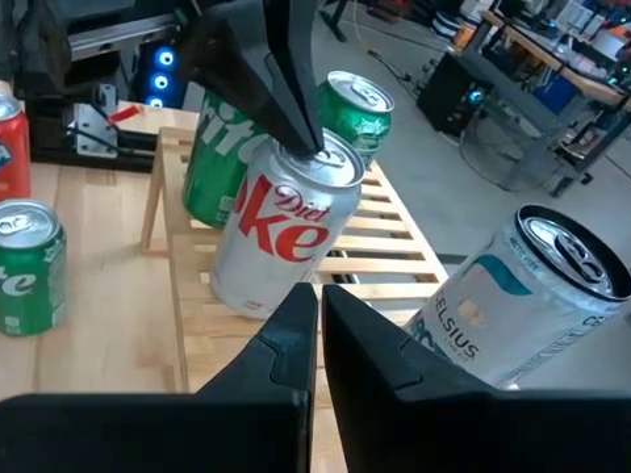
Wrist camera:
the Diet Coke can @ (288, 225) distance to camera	0.22 metres
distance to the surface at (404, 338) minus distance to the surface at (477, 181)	-2.98 metres
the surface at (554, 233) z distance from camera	0.19 metres
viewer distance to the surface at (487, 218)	2.72 metres
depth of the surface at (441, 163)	3.04 metres
